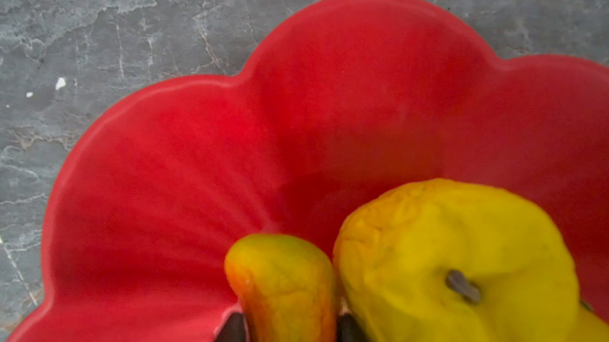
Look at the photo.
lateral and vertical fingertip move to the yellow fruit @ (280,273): 0.004 m to the left, 0.026 m up
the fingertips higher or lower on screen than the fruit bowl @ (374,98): lower
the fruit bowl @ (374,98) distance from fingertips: 0.081 m
